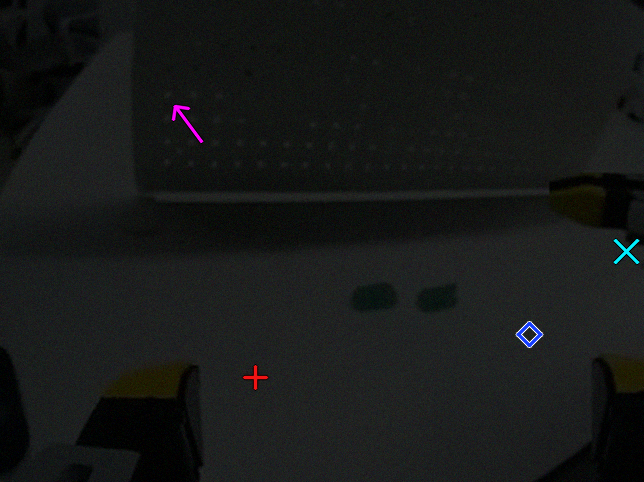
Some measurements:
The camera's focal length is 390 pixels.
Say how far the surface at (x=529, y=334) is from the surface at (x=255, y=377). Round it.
roughly 0.27 metres

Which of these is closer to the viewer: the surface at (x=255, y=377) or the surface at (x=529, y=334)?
the surface at (x=255, y=377)

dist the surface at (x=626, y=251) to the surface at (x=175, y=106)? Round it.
roughly 0.69 metres

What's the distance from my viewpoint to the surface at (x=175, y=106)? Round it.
roughly 0.35 metres

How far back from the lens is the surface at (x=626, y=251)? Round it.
roughly 0.51 metres

